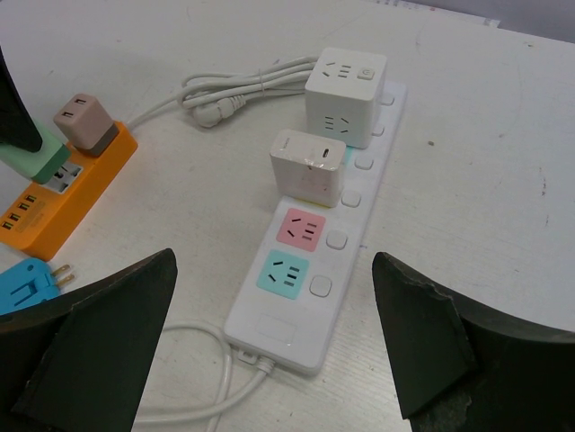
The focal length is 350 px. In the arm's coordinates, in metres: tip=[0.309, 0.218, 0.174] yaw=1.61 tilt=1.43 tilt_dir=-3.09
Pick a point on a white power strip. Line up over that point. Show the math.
White power strip: at (284, 310)
Spot straight below the gripper: (294, 333)
Offset right in the image ~ -0.007 m
Offset up in the image ~ 0.016 m
Image right, in the arm's axes = (cos(yaw), sin(yaw)) = (cos(1.61), sin(1.61)) = (-0.039, 0.999)
Image up, in the arm's axes = (-sin(yaw), cos(yaw)) = (-0.999, -0.039)
Move = offset right * image right + offset up * image up = -0.007 * (-0.039, 0.999) + 0.016 * (-0.999, -0.039) = (-0.016, -0.008) m
New position = tip + move = (0.309, 0.218) + (-0.016, -0.008) = (0.293, 0.210) m
Length of the move = sqrt((-0.016)**2 + (-0.008)**2) = 0.018 m
Already lined up (within 0.02 m)? 0.018 < 0.02, so yes
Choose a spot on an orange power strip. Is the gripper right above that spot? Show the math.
Orange power strip: at (42, 218)
Spot straight below the gripper: (294, 333)
Offset right in the image ~ -0.232 m
Offset up in the image ~ 0.105 m
Image right, in the arm's axes = (cos(yaw), sin(yaw)) = (cos(1.61), sin(1.61)) = (-0.039, 0.999)
Image up, in the arm's axes = (-sin(yaw), cos(yaw)) = (-0.999, -0.039)
Move = offset right * image right + offset up * image up = -0.232 * (-0.039, 0.999) + 0.105 * (-0.999, -0.039) = (-0.096, -0.236) m
New position = tip + move = (0.309, 0.218) + (-0.096, -0.236) = (0.213, -0.018) m
Length of the move = sqrt((-0.096)**2 + (-0.236)**2) = 0.255 m
Lined up (within 0.02 m)? 0.255 >= 0.02, so no
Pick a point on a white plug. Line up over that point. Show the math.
White plug: at (306, 161)
Spot straight below the gripper: (294, 333)
Offset right in the image ~ 0.014 m
Offset up in the image ~ 0.110 m
Image right, in the arm's axes = (cos(yaw), sin(yaw)) = (cos(1.61), sin(1.61)) = (-0.039, 0.999)
Image up, in the arm's axes = (-sin(yaw), cos(yaw)) = (-0.999, -0.039)
Move = offset right * image right + offset up * image up = 0.014 * (-0.039, 0.999) + 0.110 * (-0.999, -0.039) = (-0.110, 0.010) m
New position = tip + move = (0.309, 0.218) + (-0.110, 0.010) = (0.199, 0.228) m
Length of the move = sqrt((-0.110)**2 + 0.010**2) = 0.110 m
Already lined up (within 0.02 m)? 0.110 >= 0.02, so no
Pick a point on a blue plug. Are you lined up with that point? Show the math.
Blue plug: at (29, 283)
Spot straight below the gripper: (294, 333)
Offset right in the image ~ -0.237 m
Offset up in the image ~ 0.048 m
Image right, in the arm's axes = (cos(yaw), sin(yaw)) = (cos(1.61), sin(1.61)) = (-0.039, 0.999)
Image up, in the arm's axes = (-sin(yaw), cos(yaw)) = (-0.999, -0.039)
Move = offset right * image right + offset up * image up = -0.237 * (-0.039, 0.999) + 0.048 * (-0.999, -0.039) = (-0.039, -0.239) m
New position = tip + move = (0.309, 0.218) + (-0.039, -0.239) = (0.270, -0.021) m
Length of the move = sqrt((-0.039)**2 + (-0.239)**2) = 0.242 m
Lined up (within 0.02 m)? 0.242 >= 0.02, so no
